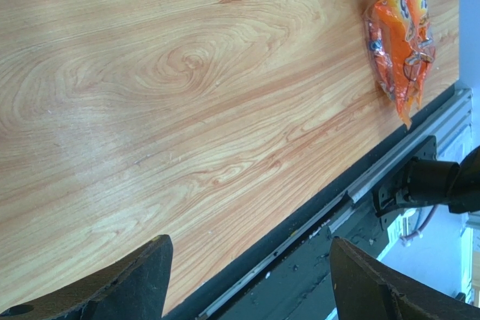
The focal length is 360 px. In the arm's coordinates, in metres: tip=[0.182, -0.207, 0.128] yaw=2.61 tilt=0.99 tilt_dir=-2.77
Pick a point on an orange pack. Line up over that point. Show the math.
Orange pack: pixel (396, 18)
Spot straight below the gripper: (126, 205)
Offset right in the image ≈ 0.274 m
Offset up in the image ≈ 0.171 m
Image right, in the arm's axes = (cos(yaw), sin(yaw)) = (cos(2.61), sin(2.61)) = (-0.862, 0.507)
Image up, in the arm's axes = (-sin(yaw), cos(yaw)) = (-0.507, -0.862)
Move = offset right × image right + offset up × image up = 0.274 × (-0.862, 0.507) + 0.171 × (-0.507, -0.862) = (-0.323, -0.008) m
Target = tip + move = (0.182, -0.207) + (-0.323, -0.008) = (-0.141, -0.215) m
Length of the move = √((-0.323)² + (-0.008)²) = 0.323 m
Lined up before moving (within 0.02 m)? 0.323 ≥ 0.02, so no
